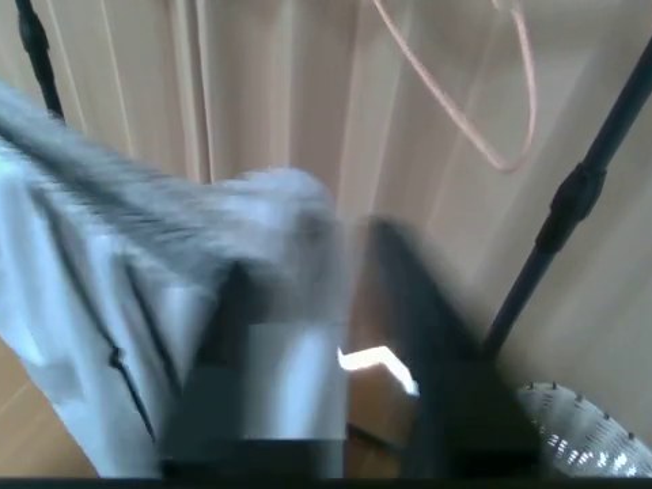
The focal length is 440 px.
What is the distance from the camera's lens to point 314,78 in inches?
25.85

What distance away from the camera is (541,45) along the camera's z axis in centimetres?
55.2

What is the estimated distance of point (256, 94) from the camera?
2.293ft

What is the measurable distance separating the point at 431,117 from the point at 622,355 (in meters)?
0.58

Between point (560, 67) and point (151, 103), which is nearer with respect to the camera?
point (560, 67)

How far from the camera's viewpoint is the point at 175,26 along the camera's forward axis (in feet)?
2.13

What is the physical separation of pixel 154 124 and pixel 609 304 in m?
0.87

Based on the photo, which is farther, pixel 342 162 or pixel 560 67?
pixel 342 162

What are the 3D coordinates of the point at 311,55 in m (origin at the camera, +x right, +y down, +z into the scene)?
(-0.022, -0.274, 0.633)

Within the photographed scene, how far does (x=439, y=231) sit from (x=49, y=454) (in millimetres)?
909

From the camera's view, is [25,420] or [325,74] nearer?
[325,74]

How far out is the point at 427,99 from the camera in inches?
24.97

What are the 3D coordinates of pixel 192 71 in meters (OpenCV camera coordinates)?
(-0.219, -0.282, 0.696)

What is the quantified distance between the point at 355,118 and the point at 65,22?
509 mm

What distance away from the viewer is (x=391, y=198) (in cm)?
76.3

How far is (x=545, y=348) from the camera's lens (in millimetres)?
883

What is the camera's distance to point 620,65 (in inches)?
21.48

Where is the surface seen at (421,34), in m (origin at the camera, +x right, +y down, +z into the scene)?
(0.123, -0.273, 0.581)

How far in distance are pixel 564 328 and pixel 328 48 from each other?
649mm

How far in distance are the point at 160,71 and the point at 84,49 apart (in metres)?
0.14

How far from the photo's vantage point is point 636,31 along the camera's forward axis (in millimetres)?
520
